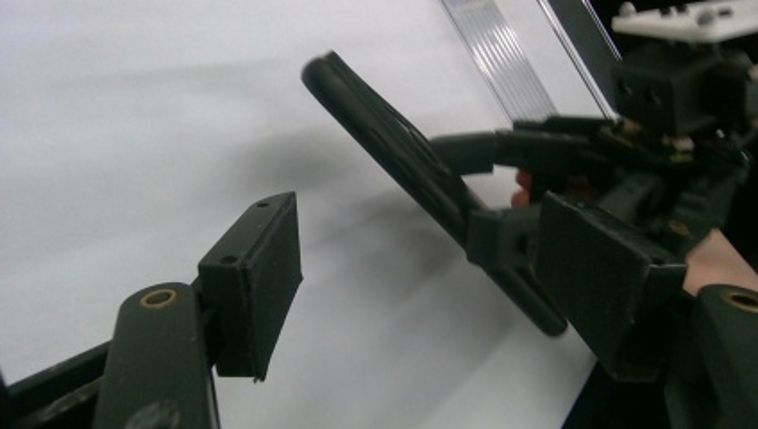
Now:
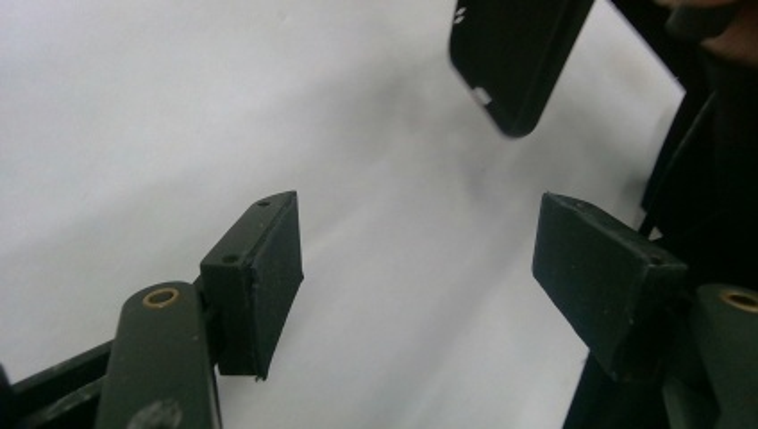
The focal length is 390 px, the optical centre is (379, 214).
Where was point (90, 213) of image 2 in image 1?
[183, 275]
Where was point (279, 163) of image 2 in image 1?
[326, 252]
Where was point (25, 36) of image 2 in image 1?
[167, 127]
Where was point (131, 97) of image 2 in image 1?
[228, 183]
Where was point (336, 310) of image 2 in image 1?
[346, 384]
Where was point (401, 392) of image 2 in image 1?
out of view
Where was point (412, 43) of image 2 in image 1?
hidden
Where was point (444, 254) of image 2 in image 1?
[439, 350]
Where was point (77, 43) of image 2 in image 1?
[200, 135]
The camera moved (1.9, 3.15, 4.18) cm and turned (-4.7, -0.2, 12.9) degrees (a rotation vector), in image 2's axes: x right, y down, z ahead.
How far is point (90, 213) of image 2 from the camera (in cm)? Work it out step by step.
In image 1: (183, 275)
Lens distortion: small
With the camera's turn undone = (183, 275) rotated by (4.7, 0.2, -12.9) degrees = (202, 284)
Disparity in x = 202 - 90 = 112 px
Pixels from centre = 202 - 379 = -177 px
Depth = (focal length * move right - pixels from centre * move ahead) / disparity = (390 * 1.9 - (-177) * 4.18) / 112 = (741 - (-739.86)) / 112 = 1480.86 / 112 = 13.2 cm
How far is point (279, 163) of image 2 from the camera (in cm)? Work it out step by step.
In image 1: (326, 252)
Lens distortion: small
With the camera's turn undone = (326, 252) rotated by (4.7, 0.2, -12.9) degrees = (334, 231)
Disparity in y = 231 - 163 = 68 px
Pixels from centre = 231 - 214 = 17 px
Depth = (focal length * move down - pixels from centre * move ahead) / disparity = (390 * 3.15 - 17 * 4.18) / 68 = (1228.5 - 71.06) / 68 = 1157.44 / 68 = 17.0 cm
